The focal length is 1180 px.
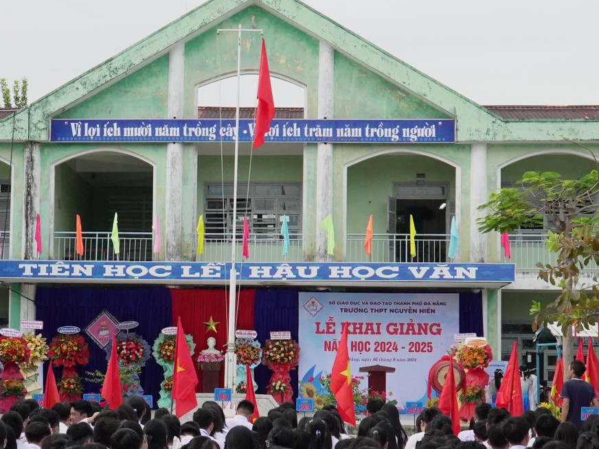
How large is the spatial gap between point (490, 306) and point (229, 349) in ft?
23.9

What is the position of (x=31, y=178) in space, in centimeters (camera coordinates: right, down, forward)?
(-540, -95, 2356)

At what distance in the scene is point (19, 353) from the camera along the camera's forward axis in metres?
19.7

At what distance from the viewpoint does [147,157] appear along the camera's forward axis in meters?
23.7

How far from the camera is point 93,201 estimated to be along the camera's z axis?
2731 centimetres

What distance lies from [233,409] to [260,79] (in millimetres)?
5420

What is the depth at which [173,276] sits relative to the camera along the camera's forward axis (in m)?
22.7

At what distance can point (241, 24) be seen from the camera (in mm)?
23755

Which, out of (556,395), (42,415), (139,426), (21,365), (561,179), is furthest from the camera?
(561,179)

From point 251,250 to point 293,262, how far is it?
1380 millimetres

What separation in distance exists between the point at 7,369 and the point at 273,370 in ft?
18.9

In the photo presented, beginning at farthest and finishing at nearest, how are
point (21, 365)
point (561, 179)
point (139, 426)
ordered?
point (561, 179)
point (21, 365)
point (139, 426)

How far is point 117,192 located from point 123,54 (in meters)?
4.87

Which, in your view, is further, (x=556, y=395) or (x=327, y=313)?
(x=327, y=313)

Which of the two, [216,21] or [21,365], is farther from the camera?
[216,21]

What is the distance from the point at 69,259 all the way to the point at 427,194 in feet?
25.2

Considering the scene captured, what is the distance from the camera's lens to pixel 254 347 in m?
22.5

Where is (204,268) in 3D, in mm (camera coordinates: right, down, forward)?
(-1830, 850, 22715)

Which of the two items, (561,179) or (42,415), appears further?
(561,179)

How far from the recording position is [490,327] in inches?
936

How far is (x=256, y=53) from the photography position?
78.0 ft

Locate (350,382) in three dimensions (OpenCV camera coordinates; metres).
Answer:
(0.64, 1.98, 14.91)

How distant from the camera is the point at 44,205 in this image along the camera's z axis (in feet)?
77.9
